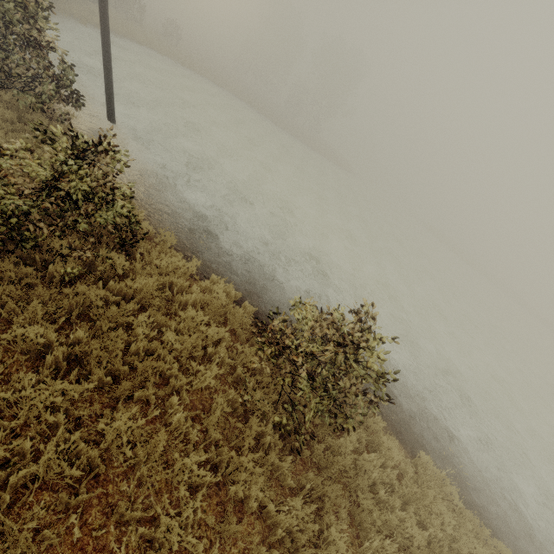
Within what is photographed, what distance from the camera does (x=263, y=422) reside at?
4992 millimetres

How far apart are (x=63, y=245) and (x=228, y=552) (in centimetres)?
524

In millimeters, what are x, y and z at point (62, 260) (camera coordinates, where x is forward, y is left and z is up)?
(4734, 3662, 274)

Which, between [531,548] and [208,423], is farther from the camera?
[531,548]

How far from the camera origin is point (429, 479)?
5797 millimetres

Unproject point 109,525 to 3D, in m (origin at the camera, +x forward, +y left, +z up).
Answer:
(3.13, 1.89, -2.80)

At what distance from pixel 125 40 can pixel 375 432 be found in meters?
31.4

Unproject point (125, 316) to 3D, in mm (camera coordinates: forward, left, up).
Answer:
(4598, 2522, -654)

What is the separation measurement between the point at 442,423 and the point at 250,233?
350 inches

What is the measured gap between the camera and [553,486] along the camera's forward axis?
9.84m

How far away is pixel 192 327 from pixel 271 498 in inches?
120

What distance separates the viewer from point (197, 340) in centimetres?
509

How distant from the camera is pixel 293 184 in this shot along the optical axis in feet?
67.2

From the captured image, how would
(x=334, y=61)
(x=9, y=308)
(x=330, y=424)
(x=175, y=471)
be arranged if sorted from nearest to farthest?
(x=175, y=471) < (x=9, y=308) < (x=330, y=424) < (x=334, y=61)

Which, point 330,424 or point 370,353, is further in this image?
point 330,424

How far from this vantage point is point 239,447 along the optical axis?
453cm

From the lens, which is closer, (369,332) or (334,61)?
(369,332)

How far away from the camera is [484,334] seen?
2144cm

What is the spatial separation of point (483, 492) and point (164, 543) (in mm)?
8209

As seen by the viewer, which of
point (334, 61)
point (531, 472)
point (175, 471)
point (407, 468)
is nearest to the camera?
point (175, 471)
